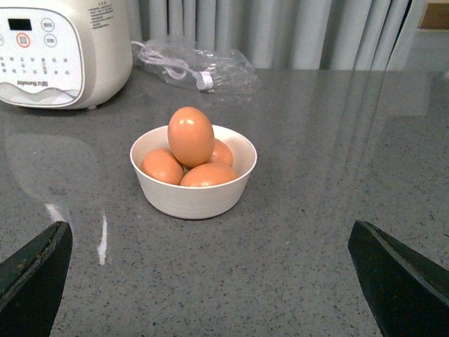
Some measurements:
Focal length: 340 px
(1) Is the egg at (190,136) at a distance of less than 5 inches from the tips of the gripper fingers?
[a] Yes
[b] No
Solution: [b] No
(2) How far is the white bowl at (193,197) from my fingertips?
[a] 4.4 inches
[b] 11.8 inches
[c] 2.7 inches
[d] 7.2 inches
Solution: [d] 7.2 inches
